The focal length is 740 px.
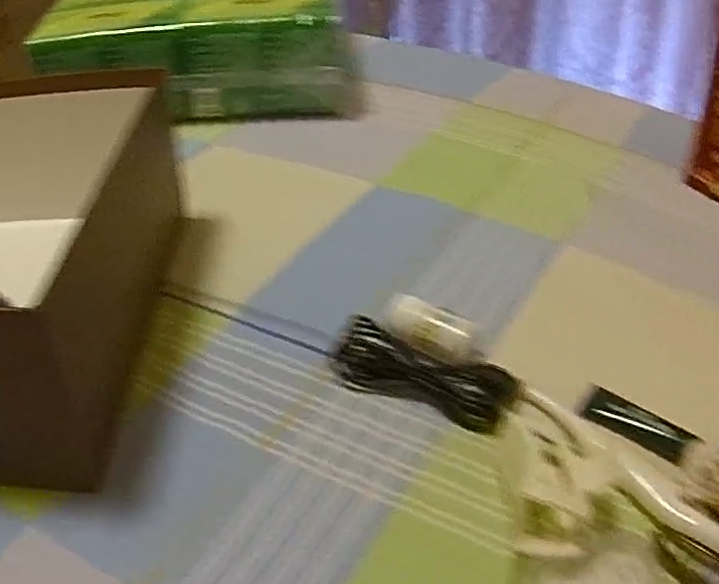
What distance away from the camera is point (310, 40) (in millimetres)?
588

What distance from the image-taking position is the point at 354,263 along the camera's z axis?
18.85 inches

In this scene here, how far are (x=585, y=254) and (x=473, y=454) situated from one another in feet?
0.642

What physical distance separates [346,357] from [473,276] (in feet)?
0.392

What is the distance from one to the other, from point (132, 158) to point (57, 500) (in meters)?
0.180

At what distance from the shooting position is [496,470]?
35.7 cm

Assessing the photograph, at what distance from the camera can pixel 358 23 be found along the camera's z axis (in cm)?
163.6

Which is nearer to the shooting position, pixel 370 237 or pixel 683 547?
pixel 683 547

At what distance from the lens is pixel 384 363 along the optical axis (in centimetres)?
39.2

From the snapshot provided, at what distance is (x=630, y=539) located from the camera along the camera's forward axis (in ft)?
0.983

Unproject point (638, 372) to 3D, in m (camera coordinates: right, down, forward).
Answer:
(0.161, 0.040, 0.412)

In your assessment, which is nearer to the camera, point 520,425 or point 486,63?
point 520,425

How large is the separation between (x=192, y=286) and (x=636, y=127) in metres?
0.436

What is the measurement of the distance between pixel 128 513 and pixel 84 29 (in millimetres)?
433

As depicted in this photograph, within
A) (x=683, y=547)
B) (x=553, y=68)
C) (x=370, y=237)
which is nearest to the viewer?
(x=683, y=547)

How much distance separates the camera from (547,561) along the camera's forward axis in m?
0.288

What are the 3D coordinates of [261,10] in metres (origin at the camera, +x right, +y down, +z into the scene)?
(-0.072, -0.236, 0.593)

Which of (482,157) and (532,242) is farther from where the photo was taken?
(482,157)

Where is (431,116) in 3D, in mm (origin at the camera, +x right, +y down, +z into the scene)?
(66, -154, 647)

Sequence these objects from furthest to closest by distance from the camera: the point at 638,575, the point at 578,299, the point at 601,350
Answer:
the point at 578,299 > the point at 601,350 > the point at 638,575

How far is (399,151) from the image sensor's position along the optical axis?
1.957 feet

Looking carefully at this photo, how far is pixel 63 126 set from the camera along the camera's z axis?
47.5 centimetres

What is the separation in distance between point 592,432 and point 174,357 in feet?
0.753
